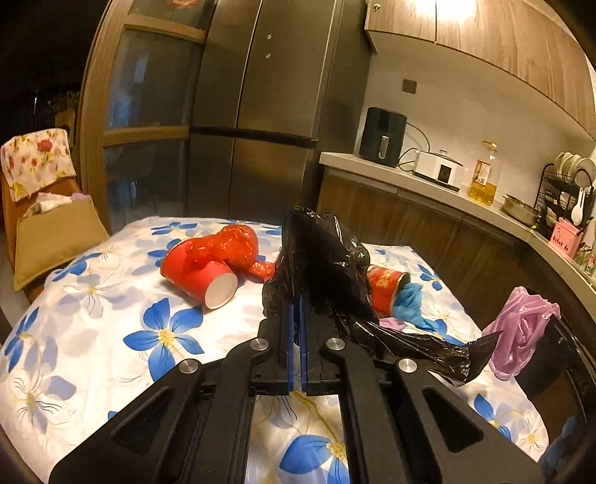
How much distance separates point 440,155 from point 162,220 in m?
1.20

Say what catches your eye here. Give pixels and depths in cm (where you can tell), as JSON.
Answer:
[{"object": "crumpled black plastic bag", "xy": [320, 261], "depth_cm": 13.2}, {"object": "floral cover", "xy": [37, 164]}, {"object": "flowered table", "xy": [112, 298], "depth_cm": 21.3}, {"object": "red paper cup", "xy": [201, 277], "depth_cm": 23.9}]

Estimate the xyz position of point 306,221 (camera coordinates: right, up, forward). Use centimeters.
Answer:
(0.6, 1.2, 12.7)

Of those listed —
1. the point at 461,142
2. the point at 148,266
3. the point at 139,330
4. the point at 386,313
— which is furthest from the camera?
the point at 461,142

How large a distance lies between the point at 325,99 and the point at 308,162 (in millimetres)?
268

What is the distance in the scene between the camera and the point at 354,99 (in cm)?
105.2

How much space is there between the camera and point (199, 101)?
3.114 feet

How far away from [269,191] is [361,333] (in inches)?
34.82

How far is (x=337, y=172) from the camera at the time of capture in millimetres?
919

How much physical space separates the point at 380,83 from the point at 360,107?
22.9 centimetres

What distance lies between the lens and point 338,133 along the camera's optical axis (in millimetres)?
1016

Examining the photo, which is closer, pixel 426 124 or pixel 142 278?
pixel 142 278

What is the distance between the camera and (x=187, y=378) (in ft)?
0.18

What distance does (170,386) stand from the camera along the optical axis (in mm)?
52

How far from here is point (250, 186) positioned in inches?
38.36

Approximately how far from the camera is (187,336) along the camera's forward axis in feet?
0.69

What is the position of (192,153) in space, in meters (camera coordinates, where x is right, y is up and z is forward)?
(-0.558, 0.484, 1.084)

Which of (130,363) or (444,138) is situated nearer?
(130,363)
